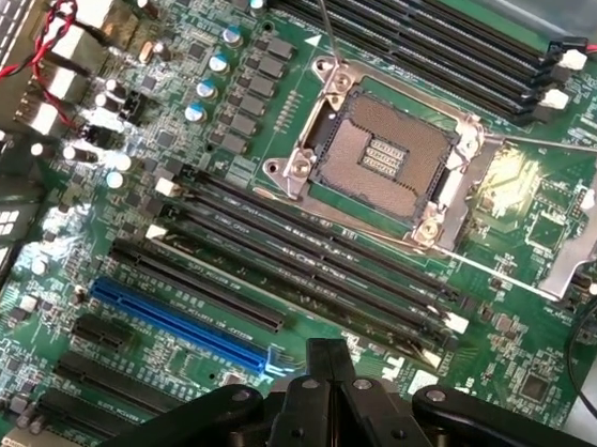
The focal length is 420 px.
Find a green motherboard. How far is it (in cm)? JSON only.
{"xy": [222, 230], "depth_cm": 20.5}
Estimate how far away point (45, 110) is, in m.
0.19
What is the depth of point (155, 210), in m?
0.19
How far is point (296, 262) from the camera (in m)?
0.21
